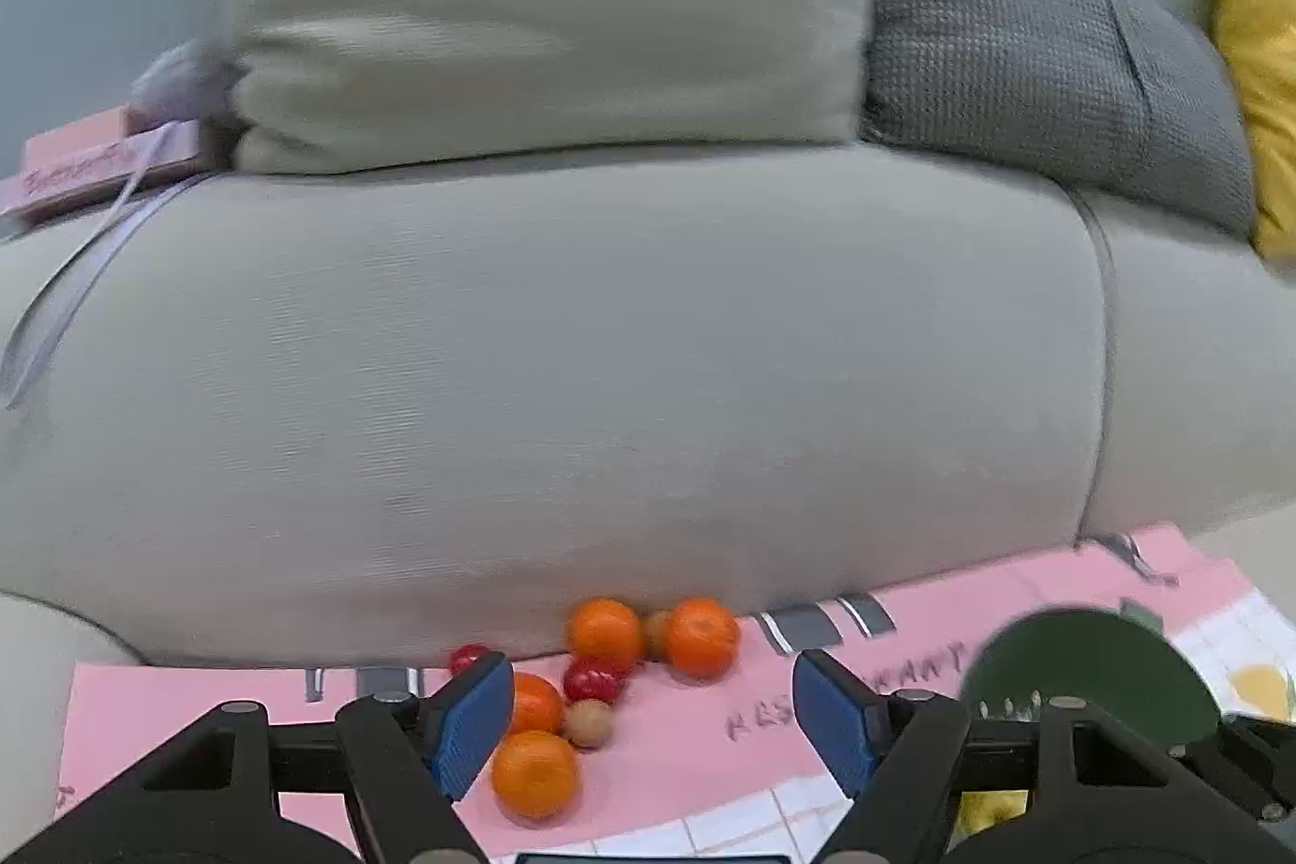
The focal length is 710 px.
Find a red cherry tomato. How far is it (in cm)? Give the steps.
Location: (589, 677)
Edge pixels: (562, 678), (625, 683)
Span in pixels = sqrt((625 - 562)**2 + (683 - 678)**2) = 63 px
Actual span ~ 3.5 cm
Distance = focal length * actual span / span in pixels = 710 * 3.5 / 63 = 39.4 cm
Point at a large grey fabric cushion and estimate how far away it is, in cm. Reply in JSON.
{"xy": [1005, 55], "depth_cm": 36.7}
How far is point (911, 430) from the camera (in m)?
0.425
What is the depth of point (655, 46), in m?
0.331
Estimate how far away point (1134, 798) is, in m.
0.063
